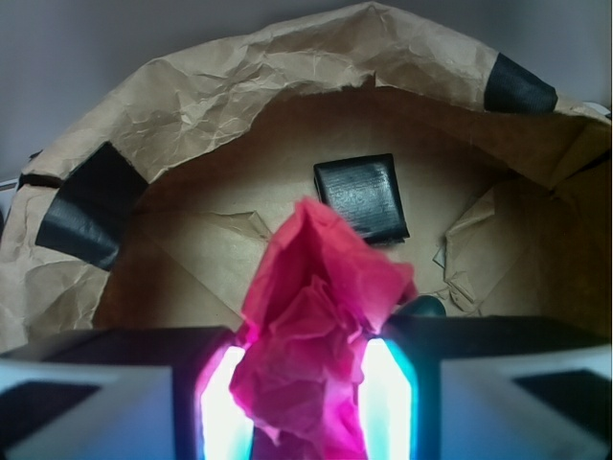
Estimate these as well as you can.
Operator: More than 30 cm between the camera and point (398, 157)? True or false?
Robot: false
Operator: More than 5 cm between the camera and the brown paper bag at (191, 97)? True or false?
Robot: true
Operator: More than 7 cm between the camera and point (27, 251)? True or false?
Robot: true
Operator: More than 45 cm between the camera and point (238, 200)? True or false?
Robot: false
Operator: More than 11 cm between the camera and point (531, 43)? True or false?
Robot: true
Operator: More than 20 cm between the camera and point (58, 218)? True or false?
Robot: false
